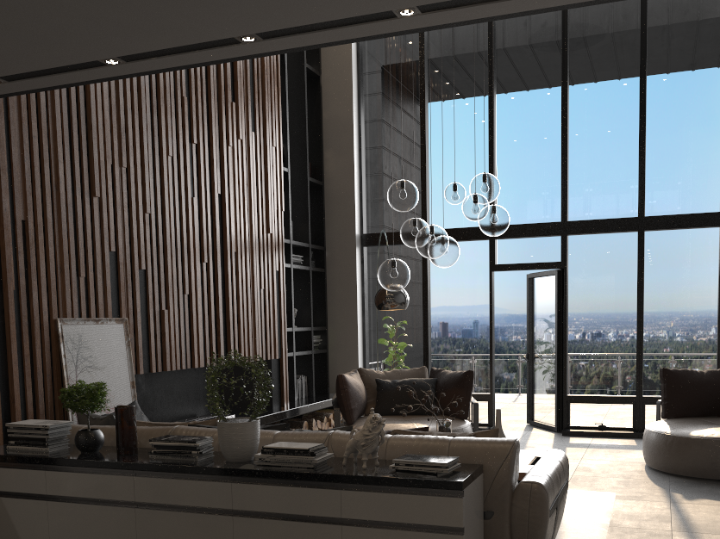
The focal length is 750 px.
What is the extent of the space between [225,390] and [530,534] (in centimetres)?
500

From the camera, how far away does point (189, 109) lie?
7002 mm

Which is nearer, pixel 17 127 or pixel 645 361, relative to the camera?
pixel 17 127

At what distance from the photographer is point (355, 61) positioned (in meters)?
10.0

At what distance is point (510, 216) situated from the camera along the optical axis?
9317mm

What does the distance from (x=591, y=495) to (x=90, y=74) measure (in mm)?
4422

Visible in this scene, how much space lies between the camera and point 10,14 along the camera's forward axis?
3.26 meters

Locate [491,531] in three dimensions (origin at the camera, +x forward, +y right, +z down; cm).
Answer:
(349, 64, 126)

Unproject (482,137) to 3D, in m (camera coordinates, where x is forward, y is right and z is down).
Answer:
(9.51, 1.49, -1.58)

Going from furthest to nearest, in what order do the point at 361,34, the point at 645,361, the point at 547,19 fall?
the point at 547,19 > the point at 645,361 > the point at 361,34

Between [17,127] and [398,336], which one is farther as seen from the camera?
[398,336]

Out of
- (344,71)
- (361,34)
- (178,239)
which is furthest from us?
(344,71)

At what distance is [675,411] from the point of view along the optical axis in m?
7.08

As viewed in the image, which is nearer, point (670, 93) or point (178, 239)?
point (178, 239)

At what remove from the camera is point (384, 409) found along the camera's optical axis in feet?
25.1

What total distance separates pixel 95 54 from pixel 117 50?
13 centimetres

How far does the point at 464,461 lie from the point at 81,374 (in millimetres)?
3079

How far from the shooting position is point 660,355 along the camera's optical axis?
8.56 meters

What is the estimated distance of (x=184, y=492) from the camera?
3.65 metres

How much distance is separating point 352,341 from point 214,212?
3.14 meters

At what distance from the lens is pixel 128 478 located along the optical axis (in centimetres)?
378

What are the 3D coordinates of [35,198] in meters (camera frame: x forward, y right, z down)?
(5.21, -2.15, -0.46)

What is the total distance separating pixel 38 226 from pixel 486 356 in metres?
5.71
